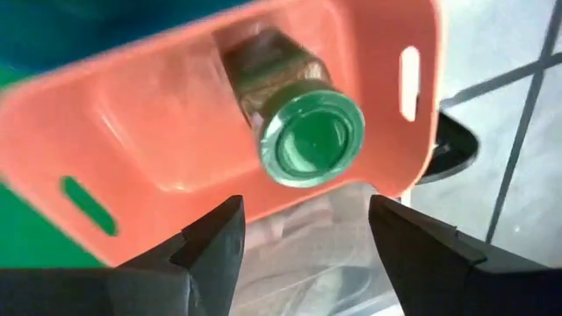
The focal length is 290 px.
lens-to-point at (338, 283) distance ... 15.6cm.
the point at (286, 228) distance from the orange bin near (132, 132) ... 12.6cm.
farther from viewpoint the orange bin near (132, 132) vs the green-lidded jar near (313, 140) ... The orange bin.
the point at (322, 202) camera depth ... 20.7cm.
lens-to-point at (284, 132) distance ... 10.3cm.
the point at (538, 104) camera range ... 155.0cm.
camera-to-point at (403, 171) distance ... 19.3cm.
